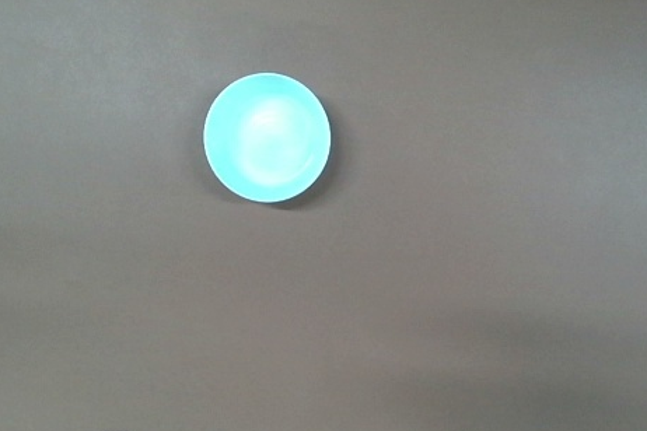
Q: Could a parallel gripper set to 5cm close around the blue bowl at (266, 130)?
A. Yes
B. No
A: B.
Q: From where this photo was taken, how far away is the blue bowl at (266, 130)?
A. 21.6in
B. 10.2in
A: A.
